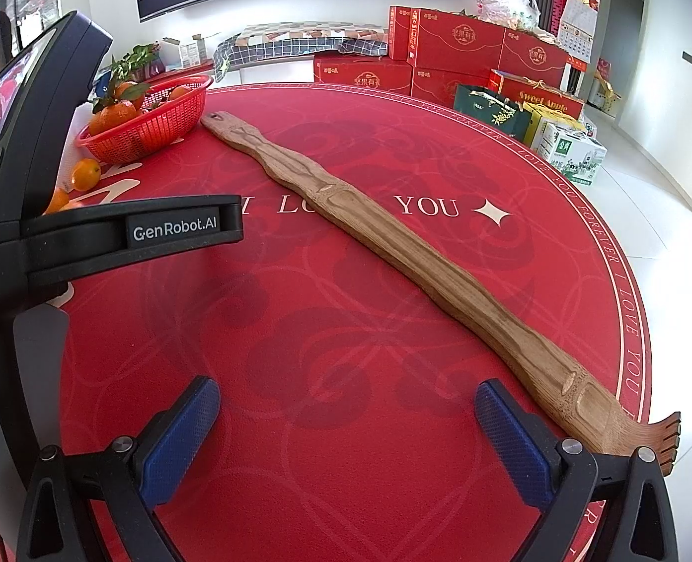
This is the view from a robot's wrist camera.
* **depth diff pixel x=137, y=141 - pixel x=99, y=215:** 15.7 cm
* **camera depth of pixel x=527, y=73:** 101.4 cm
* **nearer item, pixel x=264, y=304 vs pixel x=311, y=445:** Pixel x=311, y=445
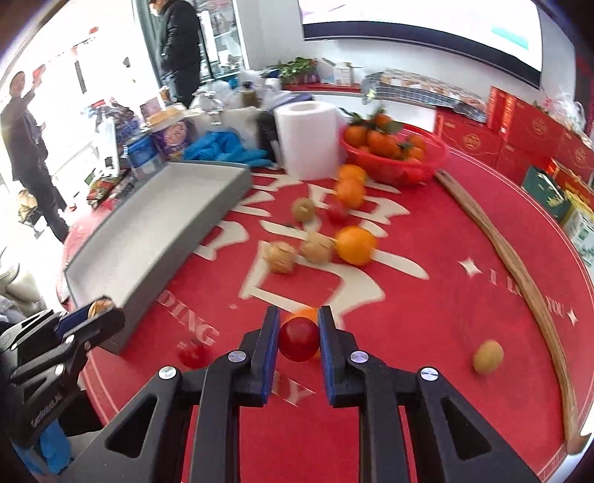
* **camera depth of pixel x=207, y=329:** 18.4 cm
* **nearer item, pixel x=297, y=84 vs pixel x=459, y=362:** Pixel x=459, y=362
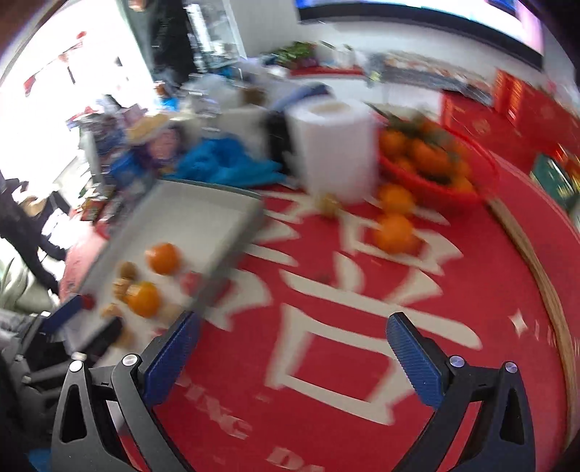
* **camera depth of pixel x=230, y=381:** 15.0 cm
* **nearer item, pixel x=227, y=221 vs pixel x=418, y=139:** Pixel x=418, y=139
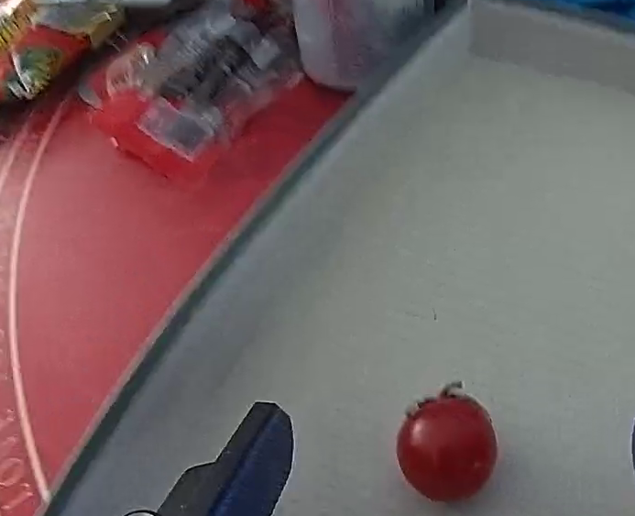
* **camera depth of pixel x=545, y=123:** 21.0 cm
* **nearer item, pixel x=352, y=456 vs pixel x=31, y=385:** Pixel x=352, y=456
